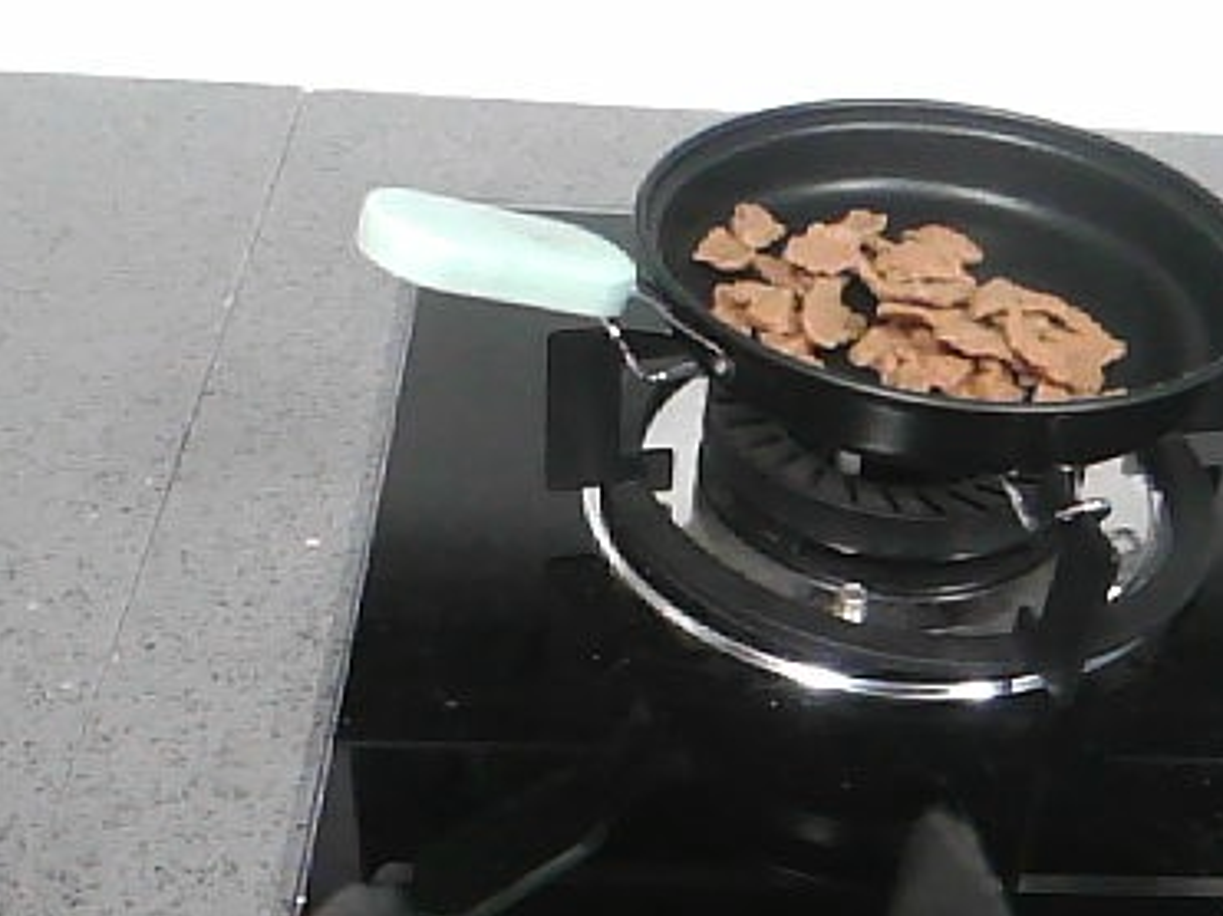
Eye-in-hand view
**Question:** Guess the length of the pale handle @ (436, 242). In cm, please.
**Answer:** 6.2

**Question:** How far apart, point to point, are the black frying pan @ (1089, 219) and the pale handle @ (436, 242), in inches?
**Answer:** 8.3

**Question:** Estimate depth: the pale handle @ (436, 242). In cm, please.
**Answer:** 34.1

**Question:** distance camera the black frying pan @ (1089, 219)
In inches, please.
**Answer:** 18.2

